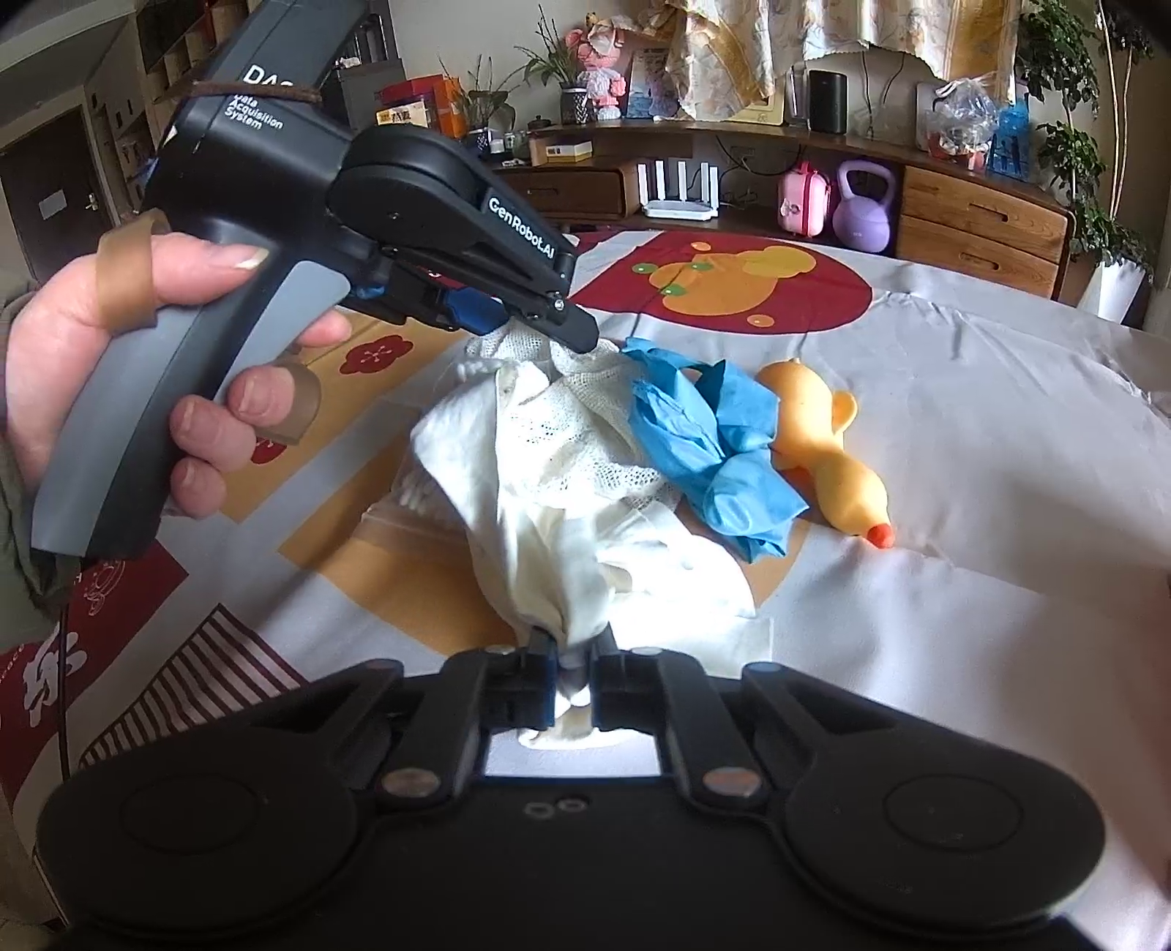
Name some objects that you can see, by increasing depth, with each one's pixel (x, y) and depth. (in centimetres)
- blue plastic glove: [710, 430]; 18.8 cm
- yellow rubber duck toy: [813, 418]; 21.2 cm
- clear plastic bag: [414, 518]; 21.6 cm
- wooden drawer cabinet: [919, 241]; 111.7 cm
- black cylindrical speaker: [827, 90]; 113.4 cm
- purple kettlebell: [863, 224]; 117.9 cm
- pink toy suitcase: [804, 192]; 122.0 cm
- pink plush toy: [598, 47]; 134.1 cm
- green potted plant: [557, 60]; 143.4 cm
- white wifi router: [706, 208]; 148.6 cm
- wooden drawer cabinet: [582, 192]; 154.0 cm
- green potted plant: [484, 105]; 172.9 cm

